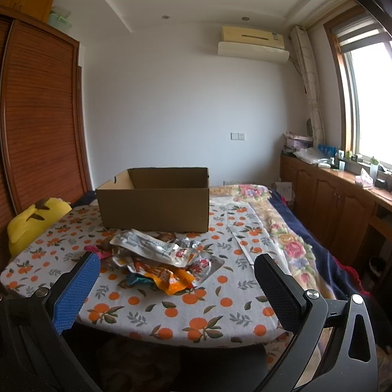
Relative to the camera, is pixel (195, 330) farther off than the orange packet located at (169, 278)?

no

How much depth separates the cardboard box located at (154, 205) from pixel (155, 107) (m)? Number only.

1.54

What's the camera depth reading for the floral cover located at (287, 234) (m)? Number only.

0.89

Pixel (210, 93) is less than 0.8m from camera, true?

no

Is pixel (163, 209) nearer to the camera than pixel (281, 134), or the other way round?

pixel (163, 209)

